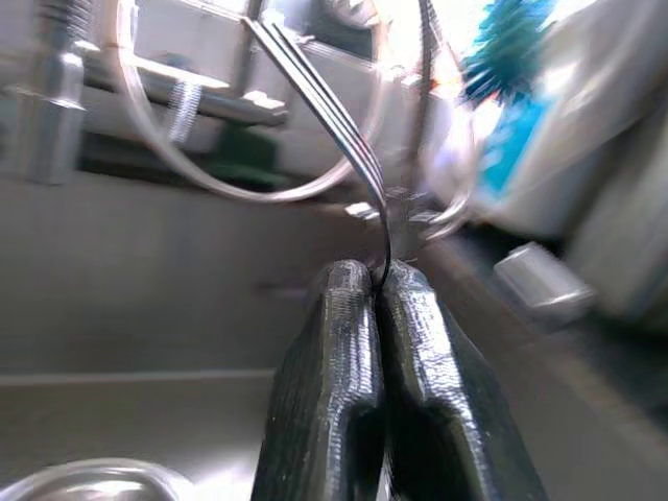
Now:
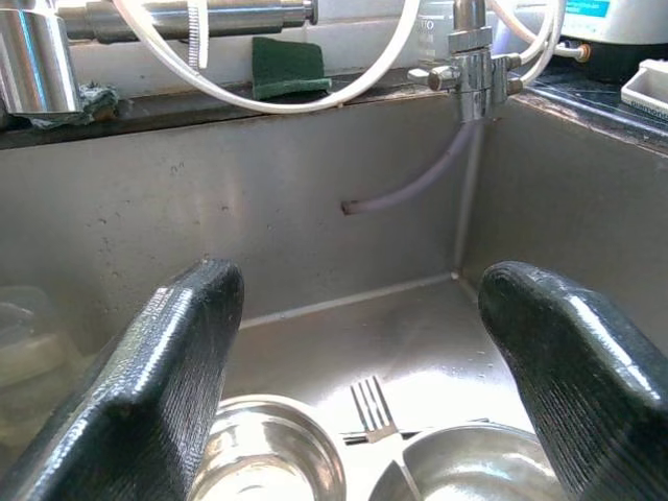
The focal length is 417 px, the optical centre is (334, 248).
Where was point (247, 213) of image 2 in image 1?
[167, 270]
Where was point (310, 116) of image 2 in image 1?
[251, 204]
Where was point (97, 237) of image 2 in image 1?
out of view
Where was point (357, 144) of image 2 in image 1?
[287, 238]
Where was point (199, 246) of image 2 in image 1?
[107, 289]
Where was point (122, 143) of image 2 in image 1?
[68, 176]
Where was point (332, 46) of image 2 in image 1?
[290, 149]
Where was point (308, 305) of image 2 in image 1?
[195, 369]
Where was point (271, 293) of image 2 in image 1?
[163, 350]
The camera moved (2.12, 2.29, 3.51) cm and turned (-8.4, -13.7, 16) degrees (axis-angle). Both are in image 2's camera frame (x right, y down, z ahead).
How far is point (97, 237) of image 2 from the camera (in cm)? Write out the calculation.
In image 1: out of view, so can't triangulate
Depth by eye ≈ 34.4 cm
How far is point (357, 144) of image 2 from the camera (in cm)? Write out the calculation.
In image 1: (287, 238)
Lens distortion: small
With the camera's turn undone = (287, 238) rotated by (8.4, 13.7, -16) degrees = (376, 176)
Shift in y = 176 - 144 = 32 px
Pixels from centre = 176 - 248 = -72 px
Depth = (focal length × move down - pixels from centre × move ahead) / shift = (417 × 2.29 - (-72) × 3.51) / 32 = (954.93 - (-252.72)) / 32 = 1207.65 / 32 = 37.7 cm
